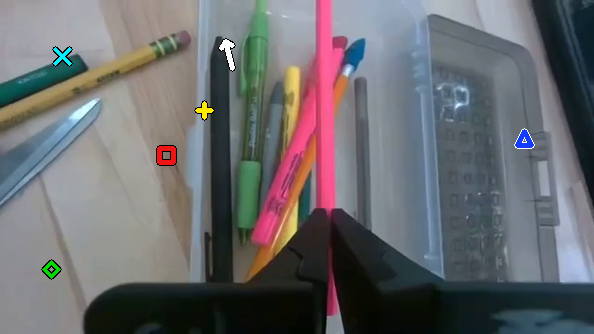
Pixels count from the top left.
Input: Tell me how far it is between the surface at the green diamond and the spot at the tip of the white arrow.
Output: ~13.6 centimetres
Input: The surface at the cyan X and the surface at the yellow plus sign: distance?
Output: ~6.6 centimetres
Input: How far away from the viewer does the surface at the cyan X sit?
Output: ~13.7 centimetres
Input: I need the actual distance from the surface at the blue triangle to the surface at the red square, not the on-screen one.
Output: ~27.1 centimetres
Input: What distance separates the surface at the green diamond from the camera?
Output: ~12.6 centimetres
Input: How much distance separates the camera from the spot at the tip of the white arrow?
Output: ~16.6 centimetres
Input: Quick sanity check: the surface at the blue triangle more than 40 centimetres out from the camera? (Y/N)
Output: N
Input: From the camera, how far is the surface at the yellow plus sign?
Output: ~15.8 centimetres
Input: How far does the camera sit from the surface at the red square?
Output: ~15.1 centimetres
